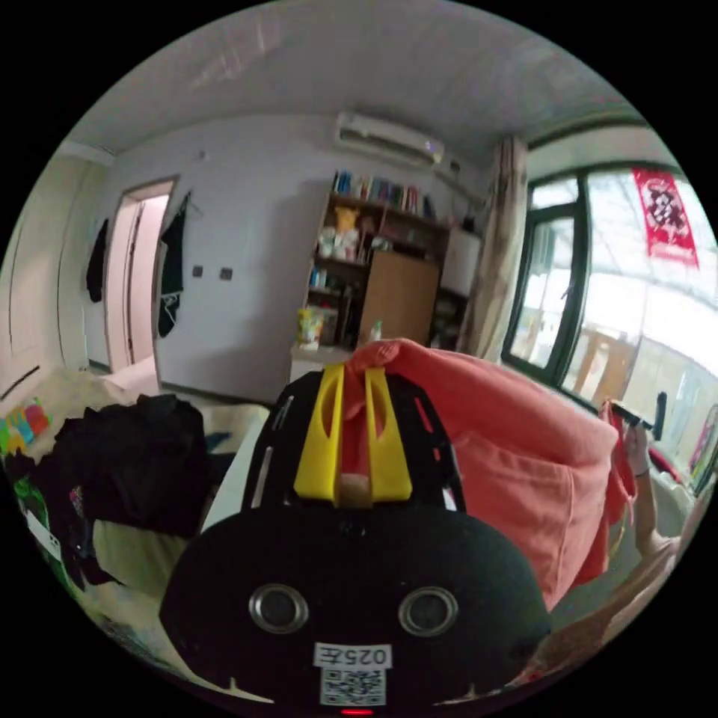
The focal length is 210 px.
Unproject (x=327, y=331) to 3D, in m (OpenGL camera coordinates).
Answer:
(-0.263, 0.259, -1.525)

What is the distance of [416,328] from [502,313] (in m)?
0.603

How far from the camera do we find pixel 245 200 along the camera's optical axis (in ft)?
3.964

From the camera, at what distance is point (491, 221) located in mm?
1105

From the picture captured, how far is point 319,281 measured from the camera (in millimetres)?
1397

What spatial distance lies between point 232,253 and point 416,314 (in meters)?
1.517

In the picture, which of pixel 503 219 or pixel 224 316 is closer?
pixel 503 219

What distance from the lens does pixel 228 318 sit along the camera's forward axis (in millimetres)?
1511

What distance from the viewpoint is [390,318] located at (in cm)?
141.1

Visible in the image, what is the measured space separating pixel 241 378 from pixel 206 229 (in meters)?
1.328

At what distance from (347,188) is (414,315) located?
3.515 feet

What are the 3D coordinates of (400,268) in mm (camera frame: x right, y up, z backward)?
(256, 684, -1351)

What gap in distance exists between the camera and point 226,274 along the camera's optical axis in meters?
1.389

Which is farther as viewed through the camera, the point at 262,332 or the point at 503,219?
the point at 262,332

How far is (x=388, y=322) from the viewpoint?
1.414 meters

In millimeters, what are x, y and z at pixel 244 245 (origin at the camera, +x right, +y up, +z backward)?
(-939, 957, -1344)

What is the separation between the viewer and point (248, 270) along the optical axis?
1421 mm

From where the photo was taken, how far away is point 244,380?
170.3 cm

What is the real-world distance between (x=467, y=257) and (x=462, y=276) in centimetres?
15.8

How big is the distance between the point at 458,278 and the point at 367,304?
0.740 m
